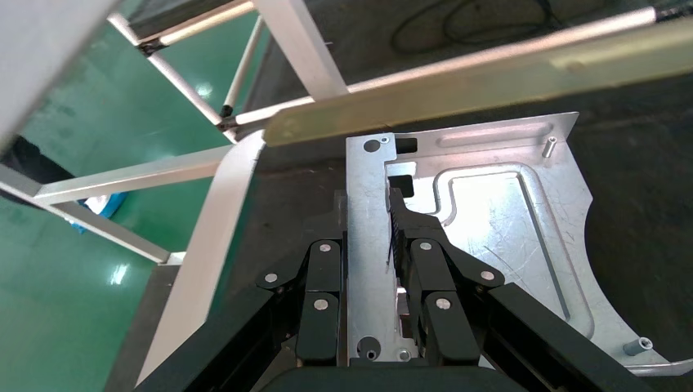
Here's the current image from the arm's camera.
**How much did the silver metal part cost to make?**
I can't tell from the photo what it cost to make.

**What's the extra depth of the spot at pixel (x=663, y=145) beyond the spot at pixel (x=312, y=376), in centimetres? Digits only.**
10.2

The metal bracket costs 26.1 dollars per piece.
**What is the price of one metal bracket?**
26.1 dollars

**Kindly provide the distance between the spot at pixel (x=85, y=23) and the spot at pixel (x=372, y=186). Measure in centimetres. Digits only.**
13.2

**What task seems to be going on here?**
The gripper seems to be picking up or placing a sheet metal part at a workstation.

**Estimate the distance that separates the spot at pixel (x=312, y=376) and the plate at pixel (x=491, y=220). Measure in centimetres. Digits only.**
13.8

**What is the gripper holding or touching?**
The gripper's black jaws are around a flat silver metal strip with holes in it.

